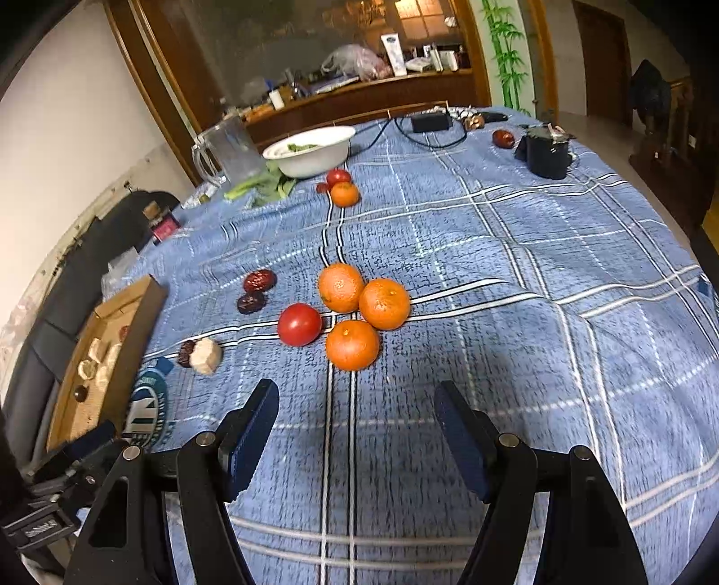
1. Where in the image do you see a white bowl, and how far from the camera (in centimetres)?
(310, 150), 33.6 centimeters
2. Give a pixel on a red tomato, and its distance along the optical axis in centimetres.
(299, 324), 18.6 centimeters
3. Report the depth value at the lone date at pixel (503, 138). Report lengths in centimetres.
30.4
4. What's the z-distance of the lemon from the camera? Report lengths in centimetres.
No lemon in this image
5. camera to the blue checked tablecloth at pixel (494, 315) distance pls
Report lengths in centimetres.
16.5
